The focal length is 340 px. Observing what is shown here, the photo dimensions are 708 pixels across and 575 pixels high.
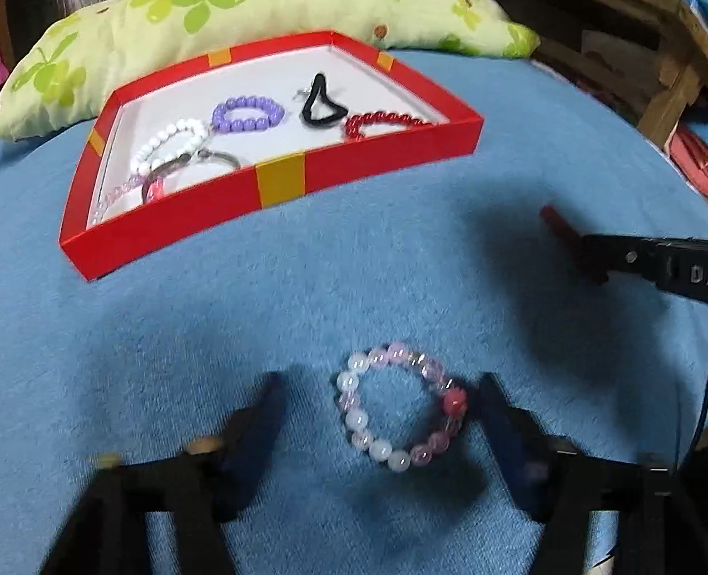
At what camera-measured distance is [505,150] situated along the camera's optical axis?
21.2 centimetres

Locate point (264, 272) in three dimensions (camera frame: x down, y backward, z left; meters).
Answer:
(-0.007, -0.144, 0.039)

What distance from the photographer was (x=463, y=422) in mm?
111

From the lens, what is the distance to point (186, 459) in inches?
2.71

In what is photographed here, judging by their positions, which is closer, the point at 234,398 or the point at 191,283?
the point at 234,398

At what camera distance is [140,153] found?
196 mm

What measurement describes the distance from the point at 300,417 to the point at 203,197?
0.105 m

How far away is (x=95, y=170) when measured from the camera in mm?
180

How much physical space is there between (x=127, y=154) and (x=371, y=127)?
0.184 m

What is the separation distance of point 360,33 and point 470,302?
343mm

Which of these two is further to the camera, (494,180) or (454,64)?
(454,64)

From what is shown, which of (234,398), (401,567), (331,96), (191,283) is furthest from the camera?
(331,96)

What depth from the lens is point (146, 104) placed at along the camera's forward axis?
254 mm

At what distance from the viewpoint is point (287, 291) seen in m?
0.139

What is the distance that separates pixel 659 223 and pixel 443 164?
7.46 inches

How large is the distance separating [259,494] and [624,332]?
180mm

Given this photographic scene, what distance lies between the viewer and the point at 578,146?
23.6 centimetres

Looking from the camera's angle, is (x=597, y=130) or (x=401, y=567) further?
(x=597, y=130)

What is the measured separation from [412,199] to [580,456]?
0.472 feet

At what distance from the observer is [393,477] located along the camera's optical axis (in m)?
0.101

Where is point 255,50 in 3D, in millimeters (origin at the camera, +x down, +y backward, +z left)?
(-249, -288, 109)

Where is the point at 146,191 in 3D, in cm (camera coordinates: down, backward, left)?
(-5.6, -16.7, 12.2)

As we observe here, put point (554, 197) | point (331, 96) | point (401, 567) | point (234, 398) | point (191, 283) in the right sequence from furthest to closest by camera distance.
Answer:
point (331, 96)
point (554, 197)
point (191, 283)
point (234, 398)
point (401, 567)
